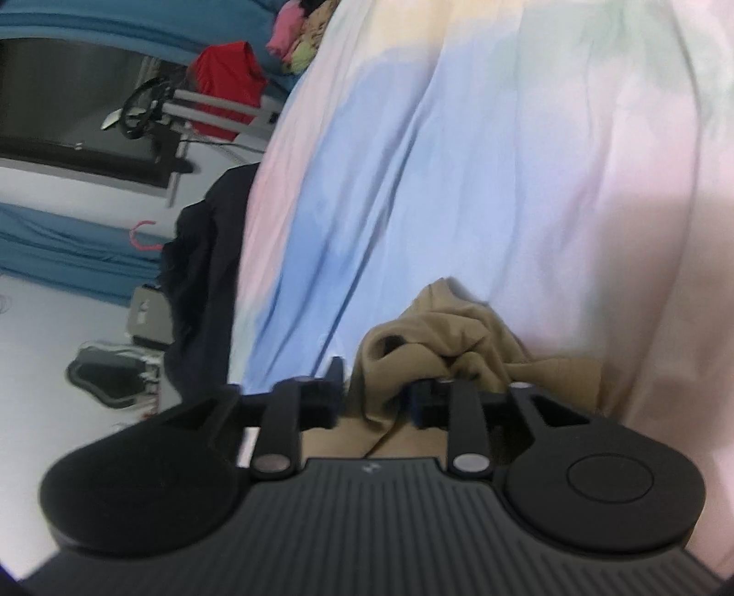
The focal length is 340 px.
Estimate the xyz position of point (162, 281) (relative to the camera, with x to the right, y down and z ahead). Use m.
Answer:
(-0.368, -0.007, 0.515)

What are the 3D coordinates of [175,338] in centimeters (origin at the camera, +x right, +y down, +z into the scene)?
(-37.3, 10.0, 55.9)

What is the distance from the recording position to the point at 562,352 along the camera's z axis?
0.133m

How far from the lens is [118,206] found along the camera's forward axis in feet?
4.957

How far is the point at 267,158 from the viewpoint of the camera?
1.760 ft

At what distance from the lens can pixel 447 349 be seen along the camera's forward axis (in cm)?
12.5

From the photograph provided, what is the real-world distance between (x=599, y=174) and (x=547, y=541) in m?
0.151

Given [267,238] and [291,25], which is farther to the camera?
[291,25]

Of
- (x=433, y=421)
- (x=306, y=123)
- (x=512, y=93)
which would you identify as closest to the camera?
(x=433, y=421)

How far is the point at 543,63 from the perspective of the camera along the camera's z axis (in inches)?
6.02

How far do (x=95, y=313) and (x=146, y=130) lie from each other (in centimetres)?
150.5

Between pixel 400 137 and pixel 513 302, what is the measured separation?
6.33 inches

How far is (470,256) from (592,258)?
2.82 inches

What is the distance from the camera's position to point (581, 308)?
0.424 feet

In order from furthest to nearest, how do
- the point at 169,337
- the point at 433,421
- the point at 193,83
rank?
the point at 169,337 → the point at 193,83 → the point at 433,421

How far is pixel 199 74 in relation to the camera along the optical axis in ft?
2.939

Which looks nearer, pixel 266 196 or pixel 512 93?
pixel 512 93

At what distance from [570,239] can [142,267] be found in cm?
215.7

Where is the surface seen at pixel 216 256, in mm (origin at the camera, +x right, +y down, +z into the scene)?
(-269, -50, 543)

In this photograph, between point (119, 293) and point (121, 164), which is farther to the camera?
point (119, 293)

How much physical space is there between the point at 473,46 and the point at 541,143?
11.5cm

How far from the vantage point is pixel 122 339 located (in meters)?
1.626

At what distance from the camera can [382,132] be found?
25.2cm
